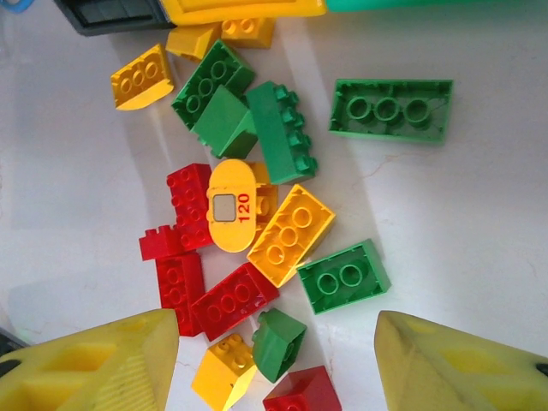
To slide the yellow brick @ (143,81) horizontally in the image until it touches the green brick @ (351,276), which way does the yellow brick @ (143,81) move, left or right? Format: JSON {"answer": "right"}
Measuring horizontal pixel position from the image's left edge, is the yellow brick @ (143,81) nearer to that edge than the green brick @ (351,276)? Format: JSON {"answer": "yes"}
